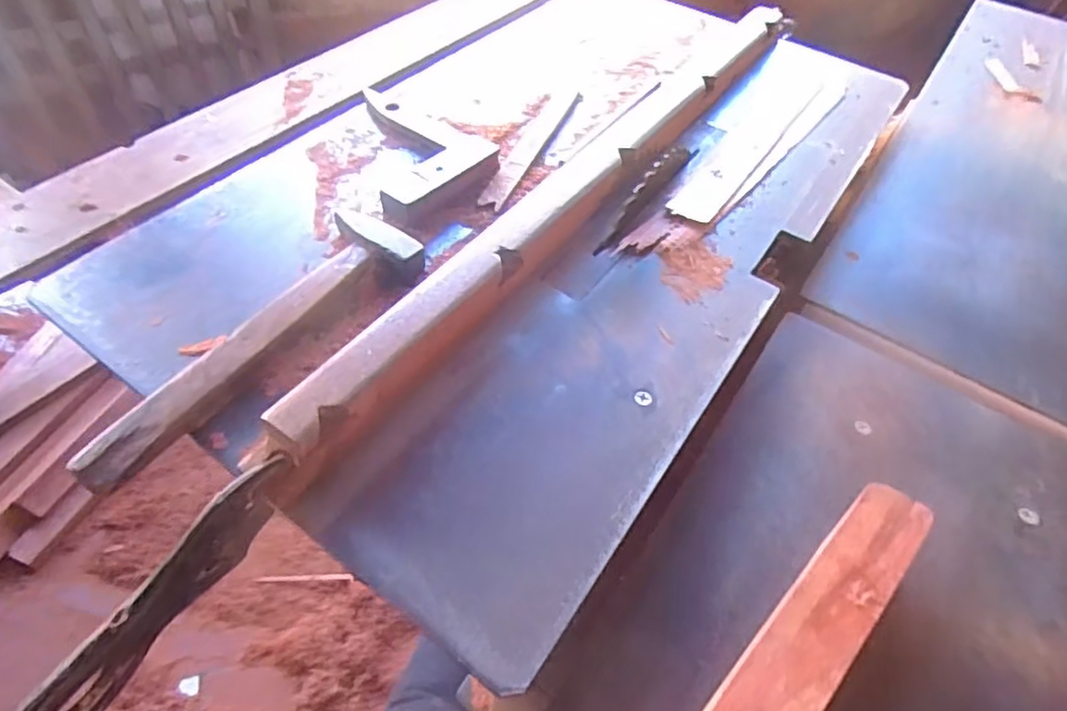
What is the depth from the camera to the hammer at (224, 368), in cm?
50.7
